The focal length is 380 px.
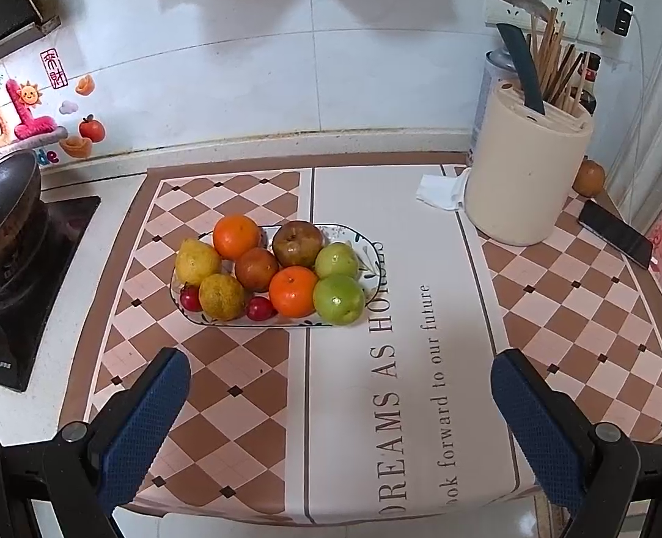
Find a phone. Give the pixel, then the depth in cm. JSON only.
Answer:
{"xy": [615, 233], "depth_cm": 51.0}

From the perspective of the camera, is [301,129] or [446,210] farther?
[301,129]

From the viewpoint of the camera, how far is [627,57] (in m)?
0.449

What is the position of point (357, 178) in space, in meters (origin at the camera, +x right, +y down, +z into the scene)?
(0.045, -0.152, 0.623)

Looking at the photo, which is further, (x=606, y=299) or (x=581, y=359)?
(x=606, y=299)

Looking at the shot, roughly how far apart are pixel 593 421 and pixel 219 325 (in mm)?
475

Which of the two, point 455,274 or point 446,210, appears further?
point 446,210

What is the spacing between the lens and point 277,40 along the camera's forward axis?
1.621ft

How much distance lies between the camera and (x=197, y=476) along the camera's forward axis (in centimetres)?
35.4

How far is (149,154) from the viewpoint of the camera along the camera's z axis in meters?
0.644

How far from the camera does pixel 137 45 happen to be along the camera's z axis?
471 mm

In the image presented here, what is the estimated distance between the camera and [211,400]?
410 millimetres

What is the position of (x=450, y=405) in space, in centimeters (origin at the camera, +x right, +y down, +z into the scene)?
(13.4, 15.5, 39.2)

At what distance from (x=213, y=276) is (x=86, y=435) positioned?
1.238ft

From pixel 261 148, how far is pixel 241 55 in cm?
18.2

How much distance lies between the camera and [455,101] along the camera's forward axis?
58.1 cm

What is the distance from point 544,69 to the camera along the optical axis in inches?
14.52

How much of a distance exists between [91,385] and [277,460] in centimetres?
27.2

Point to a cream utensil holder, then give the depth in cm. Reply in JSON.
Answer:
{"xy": [529, 172], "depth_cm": 41.8}
